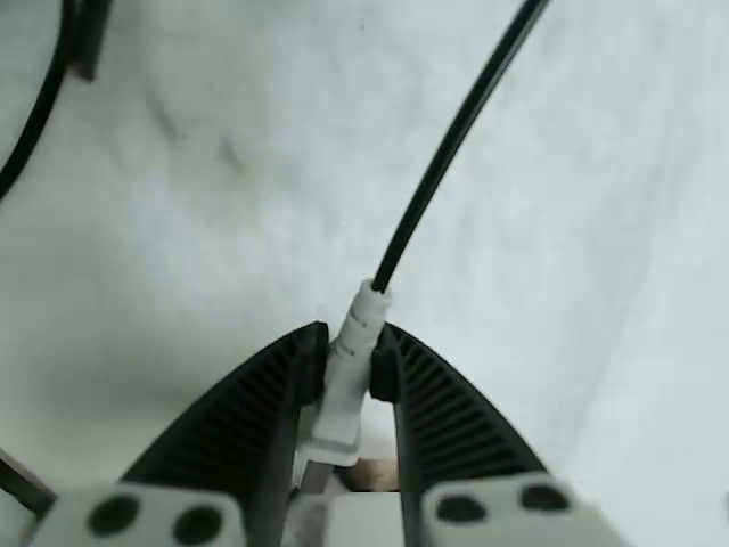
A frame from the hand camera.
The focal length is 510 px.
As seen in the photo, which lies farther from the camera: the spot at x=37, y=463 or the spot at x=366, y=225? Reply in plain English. Of the spot at x=37, y=463 and the spot at x=366, y=225, the camera is farther from the spot at x=37, y=463.
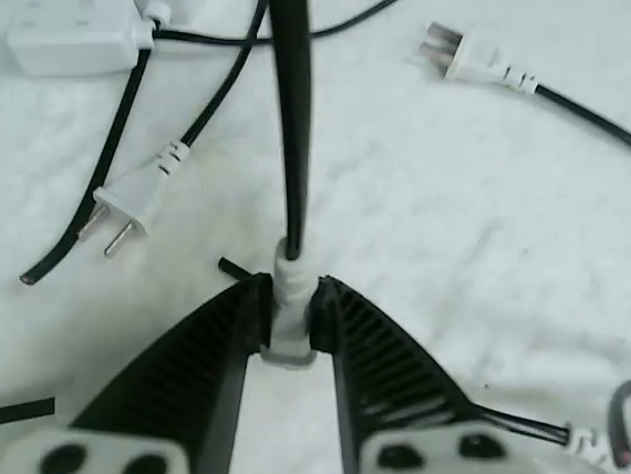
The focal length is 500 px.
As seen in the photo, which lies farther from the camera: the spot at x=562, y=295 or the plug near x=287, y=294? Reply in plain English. Of the spot at x=562, y=295 and the plug near x=287, y=294, the camera is farther from the spot at x=562, y=295.
